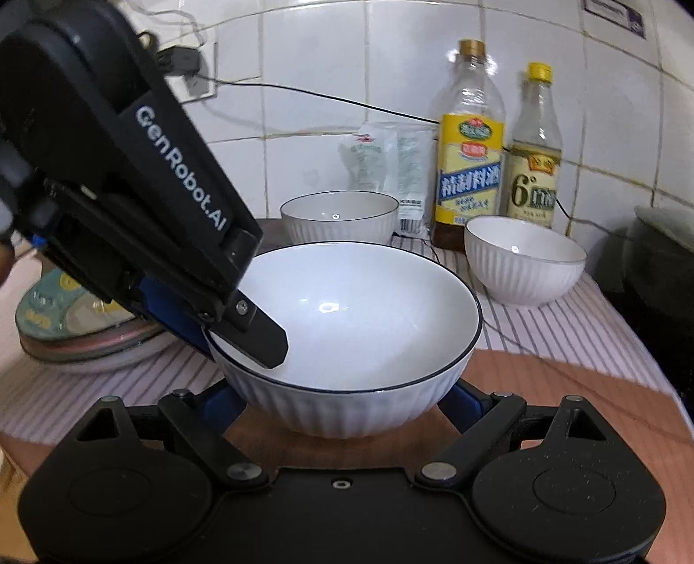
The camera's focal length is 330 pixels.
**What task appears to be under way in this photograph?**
A white bowl appears to be being handled with a gripper at a table.

**Work out how far the teal egg plate at <58, 314> is from the camera's viewpoint. Give it in centimetres.**
20.1cm

**So how far away from us is the smaller white bowl at <523, 260> in this picture? Give it in centimetres.**
22.2cm

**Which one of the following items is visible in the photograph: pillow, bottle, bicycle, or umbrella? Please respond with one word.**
Bottle

**Need depth of the point at <373, 98> from the camera. Give it in centimetres.**
39.1cm

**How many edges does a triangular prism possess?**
Nine edges

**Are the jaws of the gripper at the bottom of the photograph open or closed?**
Open, with jaws apart

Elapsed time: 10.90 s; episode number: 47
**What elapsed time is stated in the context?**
The stated elapsed time is 10.90 s.

